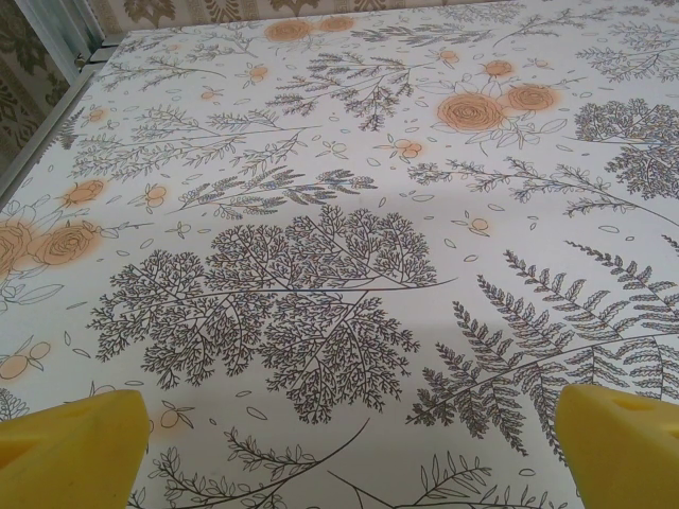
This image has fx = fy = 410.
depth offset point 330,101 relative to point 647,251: 0.092m
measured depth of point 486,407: 0.148m
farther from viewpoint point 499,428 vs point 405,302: point 405,302
